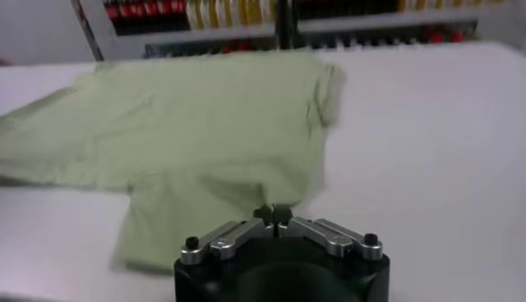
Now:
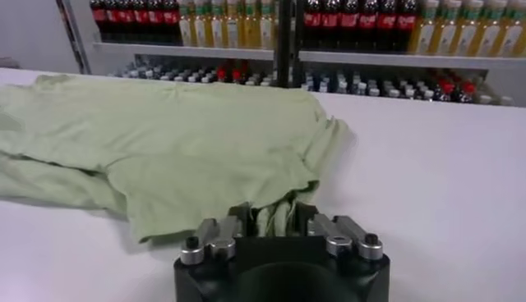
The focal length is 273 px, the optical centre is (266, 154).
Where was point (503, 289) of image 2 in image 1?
[435, 142]
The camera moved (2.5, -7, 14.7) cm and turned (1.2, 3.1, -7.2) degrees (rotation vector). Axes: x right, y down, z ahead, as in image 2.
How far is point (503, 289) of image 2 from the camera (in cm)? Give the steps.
Match in image 1: (435, 142)
Lens distortion: small
With the camera's turn undone = (435, 142) rotated by (-1.2, -3.1, 7.2) degrees = (415, 168)
Parallax in y = 168 − 289 = -121 px
Pixels from centre = 168 − 154 = 14 px
Depth = (focal length × move down − pixels from centre × move ahead) / parallax = (273 × (-7) − 14 × 14.7) / (-121) = (-1911 − 205.8) / (-121) = -2116.8 / (-121) = 17.5 cm
